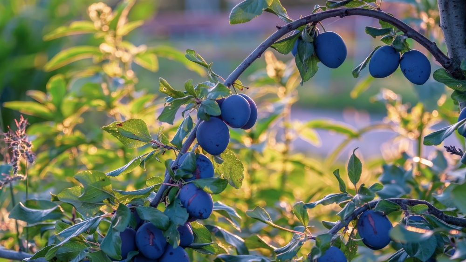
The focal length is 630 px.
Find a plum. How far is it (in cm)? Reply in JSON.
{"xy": [374, 229], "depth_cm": 57.2}
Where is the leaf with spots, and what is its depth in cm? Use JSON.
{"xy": [230, 169], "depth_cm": 61.2}
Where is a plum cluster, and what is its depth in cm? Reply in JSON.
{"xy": [229, 117], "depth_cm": 56.6}
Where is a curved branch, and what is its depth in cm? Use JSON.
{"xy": [344, 13], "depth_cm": 58.8}
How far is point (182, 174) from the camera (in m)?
0.558
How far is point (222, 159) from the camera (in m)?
0.602
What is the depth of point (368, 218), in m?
0.578
